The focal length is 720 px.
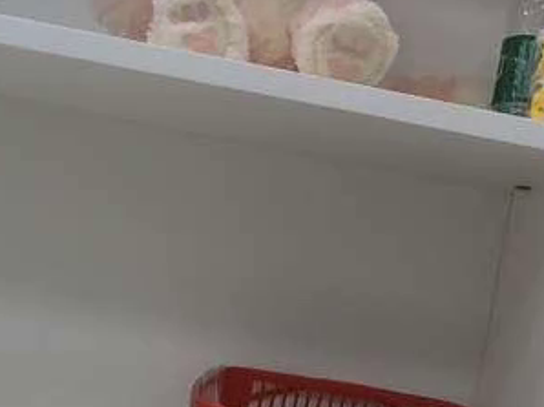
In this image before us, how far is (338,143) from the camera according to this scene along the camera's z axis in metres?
0.592

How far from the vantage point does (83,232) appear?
70.6cm

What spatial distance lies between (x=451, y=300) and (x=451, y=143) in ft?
0.770

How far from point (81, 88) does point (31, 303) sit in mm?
237

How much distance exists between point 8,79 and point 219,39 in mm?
196

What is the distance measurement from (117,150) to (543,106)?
0.398 metres

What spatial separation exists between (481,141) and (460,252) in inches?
9.31

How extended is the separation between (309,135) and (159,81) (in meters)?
0.142

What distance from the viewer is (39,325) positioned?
0.703 metres

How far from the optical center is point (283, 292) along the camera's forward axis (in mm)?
690

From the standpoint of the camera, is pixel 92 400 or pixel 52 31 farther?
pixel 92 400

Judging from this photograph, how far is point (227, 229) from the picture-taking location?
2.288 ft

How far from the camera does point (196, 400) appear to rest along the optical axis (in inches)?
20.58

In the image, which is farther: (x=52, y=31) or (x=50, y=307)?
(x=50, y=307)

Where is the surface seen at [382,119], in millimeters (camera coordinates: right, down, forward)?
(71, -53, 459)

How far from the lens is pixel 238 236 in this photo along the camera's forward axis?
0.696 meters

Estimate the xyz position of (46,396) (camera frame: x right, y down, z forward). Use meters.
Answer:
(-0.212, 0.185, 0.697)

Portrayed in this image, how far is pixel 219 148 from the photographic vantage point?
0.702 meters

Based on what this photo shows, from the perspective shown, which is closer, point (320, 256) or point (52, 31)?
point (52, 31)

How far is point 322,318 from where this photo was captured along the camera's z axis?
68.6cm

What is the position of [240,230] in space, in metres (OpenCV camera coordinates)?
(-0.029, 0.027, 0.697)
